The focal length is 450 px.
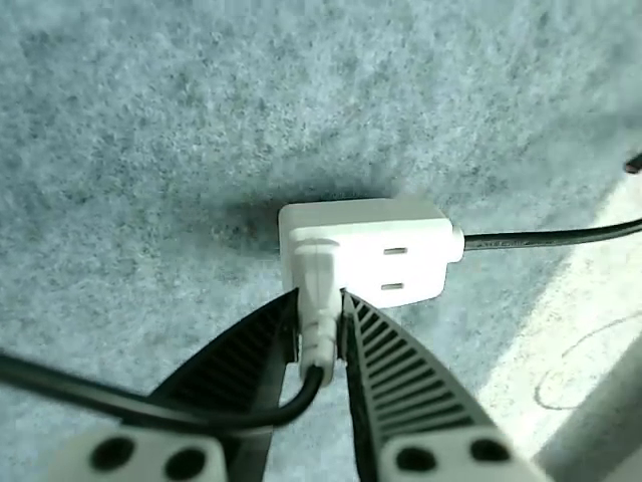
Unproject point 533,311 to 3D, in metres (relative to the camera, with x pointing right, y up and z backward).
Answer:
(0.103, -0.034, -0.221)

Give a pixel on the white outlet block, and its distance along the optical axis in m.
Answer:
(401, 251), 0.136 m

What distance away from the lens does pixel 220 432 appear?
78 mm

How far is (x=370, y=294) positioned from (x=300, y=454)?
0.14m

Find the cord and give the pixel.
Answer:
(541, 240)

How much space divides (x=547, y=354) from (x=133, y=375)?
212mm

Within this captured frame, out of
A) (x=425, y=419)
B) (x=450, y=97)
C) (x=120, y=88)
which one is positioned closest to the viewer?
(x=425, y=419)

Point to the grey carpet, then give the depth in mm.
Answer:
(151,121), 118 mm

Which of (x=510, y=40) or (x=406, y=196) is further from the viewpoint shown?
(x=406, y=196)

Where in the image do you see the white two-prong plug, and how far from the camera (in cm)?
[318,275], 12.4 cm

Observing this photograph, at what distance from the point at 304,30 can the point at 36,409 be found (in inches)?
6.56

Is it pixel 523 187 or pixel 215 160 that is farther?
pixel 523 187

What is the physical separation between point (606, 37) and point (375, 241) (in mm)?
94

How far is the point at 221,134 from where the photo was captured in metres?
0.12

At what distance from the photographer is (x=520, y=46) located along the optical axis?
0.13m

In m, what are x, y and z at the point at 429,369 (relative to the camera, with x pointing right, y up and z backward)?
(0.023, -0.027, -0.096)

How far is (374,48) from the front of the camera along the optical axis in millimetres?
121

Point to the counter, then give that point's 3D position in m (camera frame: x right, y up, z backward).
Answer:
(151, 151), at (-0.046, 0.025, -0.123)

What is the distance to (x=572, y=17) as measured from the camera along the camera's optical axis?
130 millimetres

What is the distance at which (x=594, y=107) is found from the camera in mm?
153

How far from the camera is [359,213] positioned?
13.6 cm

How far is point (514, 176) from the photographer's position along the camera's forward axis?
0.534 feet
